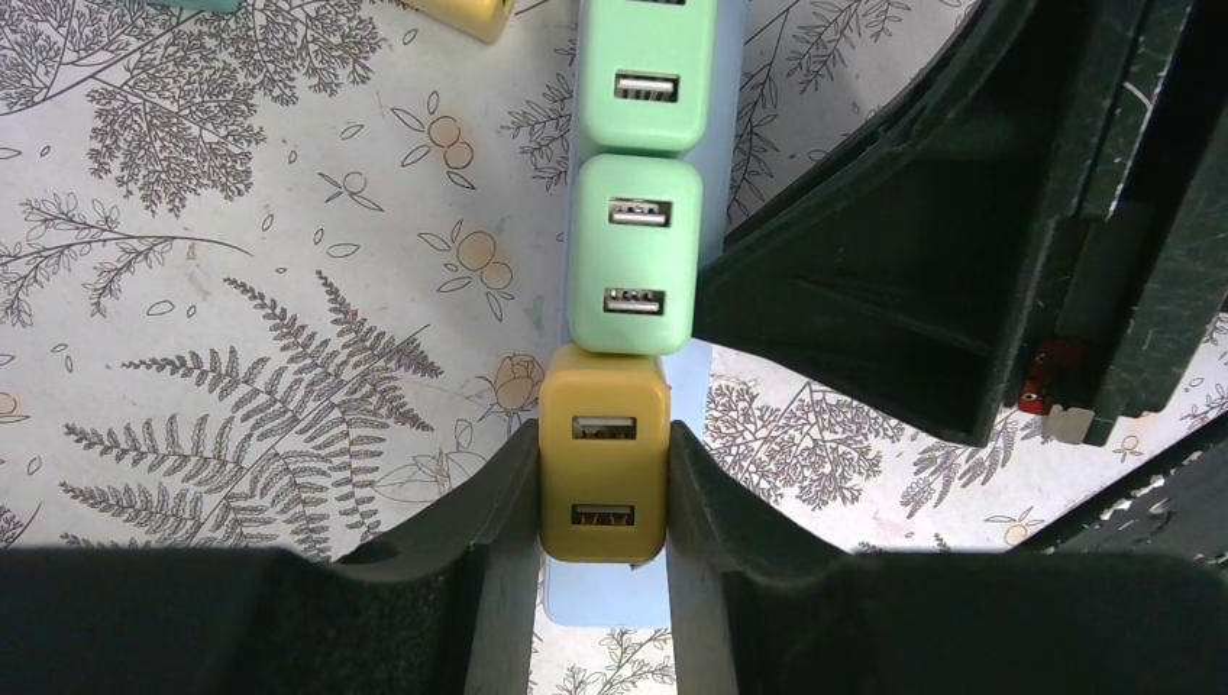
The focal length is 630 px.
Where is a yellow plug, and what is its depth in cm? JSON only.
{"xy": [603, 413], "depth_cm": 11.9}
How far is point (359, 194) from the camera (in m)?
0.190
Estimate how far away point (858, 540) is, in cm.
22.3
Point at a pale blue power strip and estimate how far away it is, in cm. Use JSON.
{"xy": [598, 594], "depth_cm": 18.9}
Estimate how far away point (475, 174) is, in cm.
19.1
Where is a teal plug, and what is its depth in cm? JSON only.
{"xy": [637, 194], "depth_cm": 12.4}
